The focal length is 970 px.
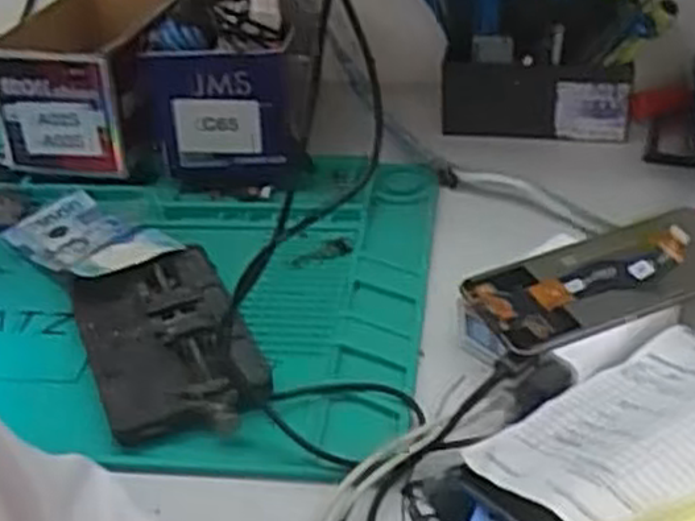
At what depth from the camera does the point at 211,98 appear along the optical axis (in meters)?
0.68

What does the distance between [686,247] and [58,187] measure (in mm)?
451

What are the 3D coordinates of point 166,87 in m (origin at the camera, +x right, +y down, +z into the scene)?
(-0.127, -0.121, 0.686)

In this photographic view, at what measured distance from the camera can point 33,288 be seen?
0.65m

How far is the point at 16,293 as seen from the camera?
641 millimetres

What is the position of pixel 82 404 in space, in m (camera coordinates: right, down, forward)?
(-0.148, 0.080, 0.547)

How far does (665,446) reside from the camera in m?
0.42

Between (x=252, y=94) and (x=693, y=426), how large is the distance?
1.240ft

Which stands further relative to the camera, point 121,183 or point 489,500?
point 121,183

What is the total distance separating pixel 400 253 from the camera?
62.8 centimetres

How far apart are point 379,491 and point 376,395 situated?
63mm

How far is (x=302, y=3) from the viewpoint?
713 mm

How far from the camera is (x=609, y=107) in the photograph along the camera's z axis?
712 mm

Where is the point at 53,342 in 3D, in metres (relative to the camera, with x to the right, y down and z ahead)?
(-0.179, 0.050, 0.597)

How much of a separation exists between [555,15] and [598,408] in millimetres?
371

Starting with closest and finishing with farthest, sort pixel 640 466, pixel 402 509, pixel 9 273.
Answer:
1. pixel 640 466
2. pixel 402 509
3. pixel 9 273

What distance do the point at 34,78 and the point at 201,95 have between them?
0.407ft

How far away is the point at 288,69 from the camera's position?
65.6 cm

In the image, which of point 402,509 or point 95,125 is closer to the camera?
point 402,509

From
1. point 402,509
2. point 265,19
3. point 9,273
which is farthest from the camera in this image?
point 265,19

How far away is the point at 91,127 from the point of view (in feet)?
2.31

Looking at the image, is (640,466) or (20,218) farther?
(20,218)

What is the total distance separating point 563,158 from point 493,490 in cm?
36.6
